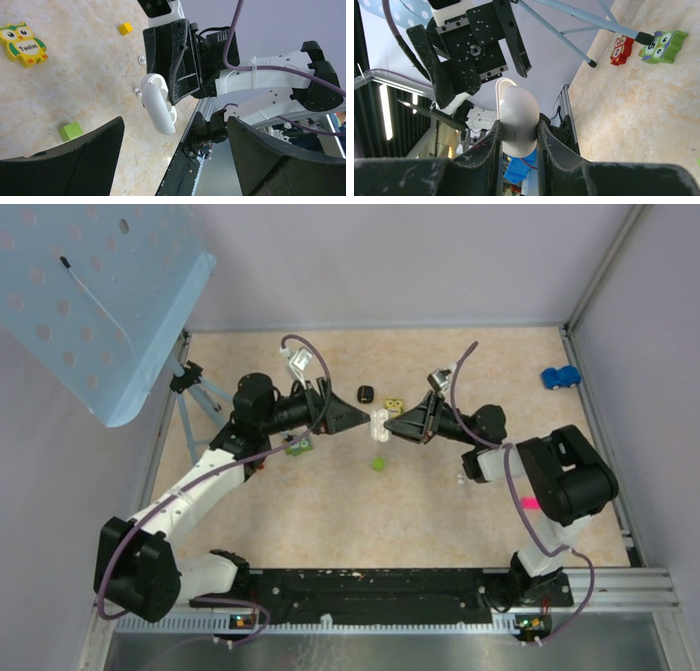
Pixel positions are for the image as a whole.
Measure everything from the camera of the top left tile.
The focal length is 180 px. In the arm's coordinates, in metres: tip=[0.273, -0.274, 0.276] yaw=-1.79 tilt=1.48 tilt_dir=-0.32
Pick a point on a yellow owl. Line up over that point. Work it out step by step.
Yellow owl: at (24, 38)
Where the gripper would land: (64, 163)
Offset right in the image ≈ -0.131 m
Offset up in the image ≈ 0.176 m
Image right, in the arm's axes = (cos(yaw), sin(yaw)) = (cos(-1.79), sin(-1.79)) = (-0.217, -0.976)
Image up, in the arm's axes = (-sin(yaw), cos(yaw)) = (0.976, -0.217)
Move = offset right × image right + offset up × image up = -0.131 × (-0.217, -0.976) + 0.176 × (0.976, -0.217) = (0.200, 0.090) m
New position = tip + move = (0.273, -0.274) + (0.200, 0.090) = (0.473, -0.184) m
Distance to move = √(0.200² + 0.090²) = 0.219 m
Lined up to begin with (within 0.02 m)? 0.219 ≥ 0.02, so no
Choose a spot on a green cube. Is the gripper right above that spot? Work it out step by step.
Green cube: at (70, 131)
Where the gripper would land: (64, 163)
Offset right in the image ≈ -0.015 m (as if seen from straight overhead; perspective puts the point's pixel right of the landing spot)
Offset up in the image ≈ 0.048 m
Image right, in the arm's axes = (cos(yaw), sin(yaw)) = (cos(-1.79), sin(-1.79)) = (-0.217, -0.976)
Image up, in the arm's axes = (-sin(yaw), cos(yaw)) = (0.976, -0.217)
Move = offset right × image right + offset up × image up = -0.015 × (-0.217, -0.976) + 0.048 × (0.976, -0.217) = (0.050, 0.004) m
New position = tip + move = (0.273, -0.274) + (0.050, 0.004) = (0.323, -0.270) m
Distance to move = √(0.050² + 0.004²) = 0.050 m
Lined up (within 0.02 m)? 0.050 ≥ 0.02, so no
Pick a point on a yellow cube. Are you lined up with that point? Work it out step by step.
Yellow cube: at (126, 28)
Where the gripper would land: (64, 163)
Offset right in the image ≈ 0.031 m
Offset up in the image ≈ 0.360 m
Image right, in the arm's axes = (cos(yaw), sin(yaw)) = (cos(-1.79), sin(-1.79)) = (-0.217, -0.976)
Image up, in the arm's axes = (-sin(yaw), cos(yaw)) = (0.976, -0.217)
Move = offset right × image right + offset up × image up = 0.031 × (-0.217, -0.976) + 0.360 × (0.976, -0.217) = (0.345, -0.108) m
New position = tip + move = (0.273, -0.274) + (0.345, -0.108) = (0.618, -0.382) m
Distance to move = √(0.345² + (-0.108)²) = 0.362 m
Lined up (within 0.02 m)? 0.362 ≥ 0.02, so no
